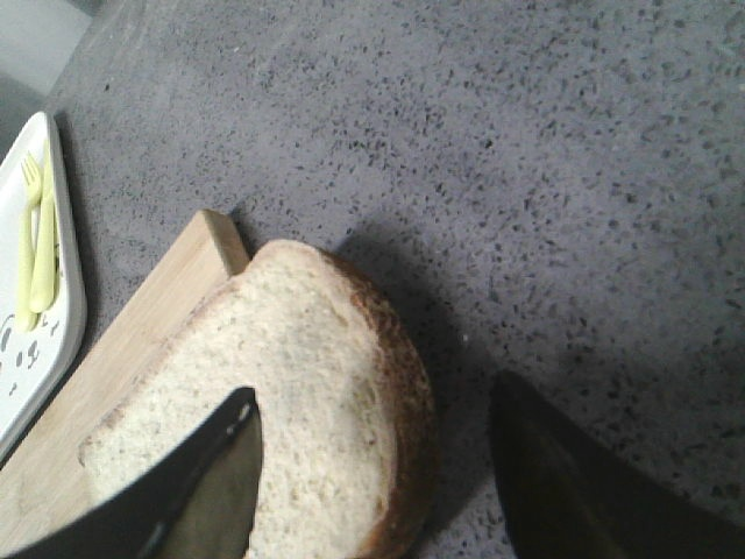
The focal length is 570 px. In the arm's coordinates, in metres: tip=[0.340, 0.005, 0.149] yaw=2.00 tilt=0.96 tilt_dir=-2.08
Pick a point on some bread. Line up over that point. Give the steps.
Bread: at (278, 396)
Where the gripper would land: (501, 435)
Gap right in the image ≈ -0.050 m
Gap up in the image ≈ 0.012 m
Image right, in the arm's axes = (cos(yaw), sin(yaw)) = (cos(2.00), sin(2.00)) = (-0.416, 0.909)
Image up, in the arm's axes = (-sin(yaw), cos(yaw)) = (-0.909, -0.416)
Move = gap right × image right + gap up × image up = -0.050 × (-0.416, 0.909) + 0.012 × (-0.909, -0.416) = (0.010, -0.050) m
Target = tip + move = (0.340, 0.005) + (0.010, -0.050) = (0.350, -0.045) m
Distance to move = √(0.010² + (-0.050)²) = 0.051 m
Lined up before the move (within 0.02 m)? 0.051 ≥ 0.02, so no
